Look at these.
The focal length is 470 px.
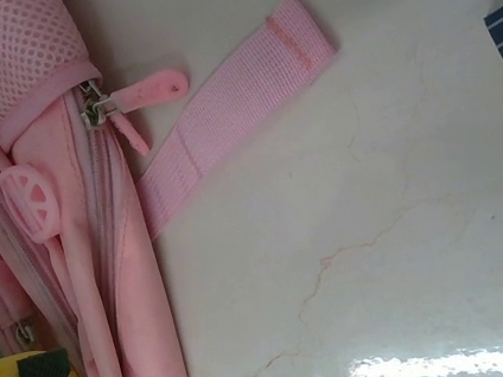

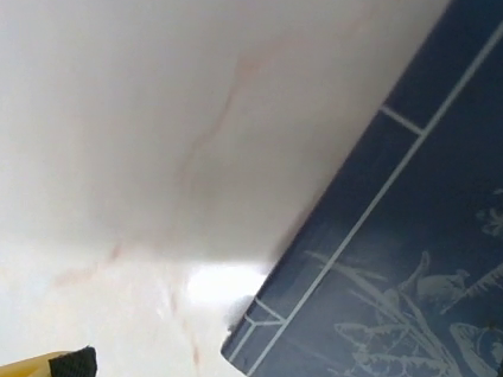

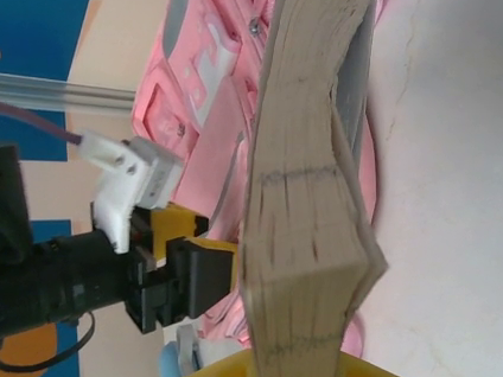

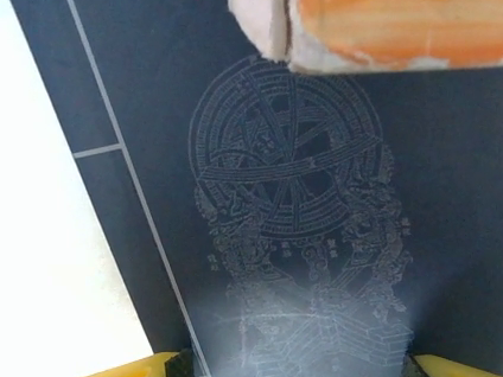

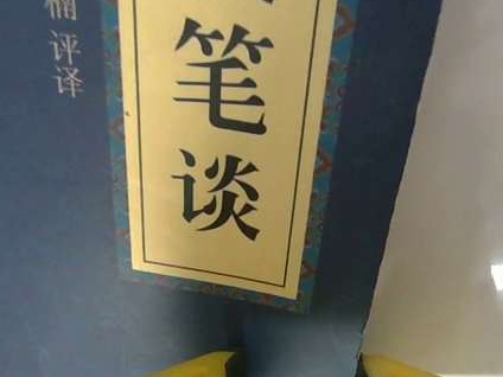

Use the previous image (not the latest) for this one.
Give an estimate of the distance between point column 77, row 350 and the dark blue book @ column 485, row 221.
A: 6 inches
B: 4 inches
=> B
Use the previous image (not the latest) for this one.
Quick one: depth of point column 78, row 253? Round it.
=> 4 inches
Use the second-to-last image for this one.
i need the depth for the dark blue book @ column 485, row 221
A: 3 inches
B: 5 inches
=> A
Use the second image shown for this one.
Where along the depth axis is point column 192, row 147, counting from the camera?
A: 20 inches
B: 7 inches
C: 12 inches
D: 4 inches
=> D
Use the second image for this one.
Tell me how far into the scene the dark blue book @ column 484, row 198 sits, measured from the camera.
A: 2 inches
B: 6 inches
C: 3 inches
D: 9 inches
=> C
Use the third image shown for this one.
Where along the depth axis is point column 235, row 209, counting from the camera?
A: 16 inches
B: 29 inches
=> A
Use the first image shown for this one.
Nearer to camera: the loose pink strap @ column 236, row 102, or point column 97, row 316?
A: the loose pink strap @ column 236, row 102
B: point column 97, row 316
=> A
